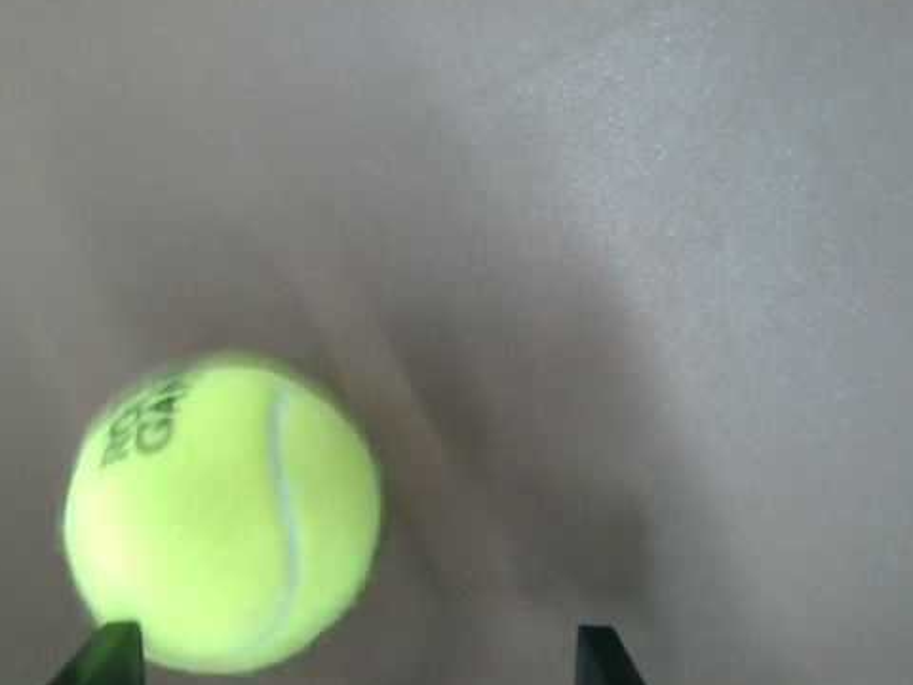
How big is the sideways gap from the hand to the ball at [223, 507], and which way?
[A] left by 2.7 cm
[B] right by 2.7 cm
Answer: [A]
